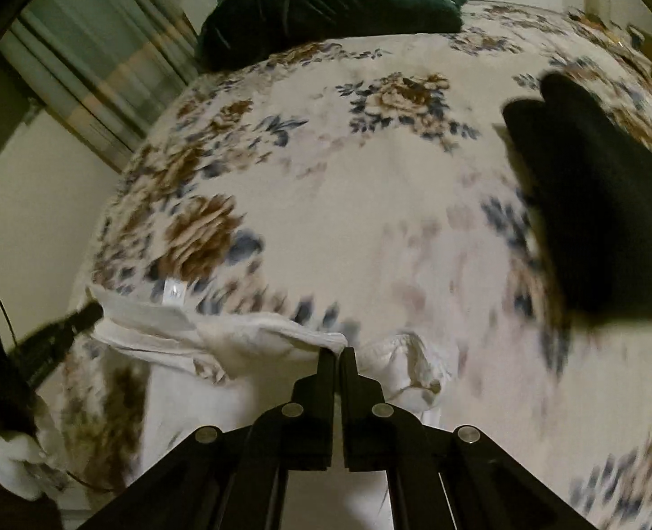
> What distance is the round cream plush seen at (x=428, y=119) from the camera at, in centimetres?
not in this picture
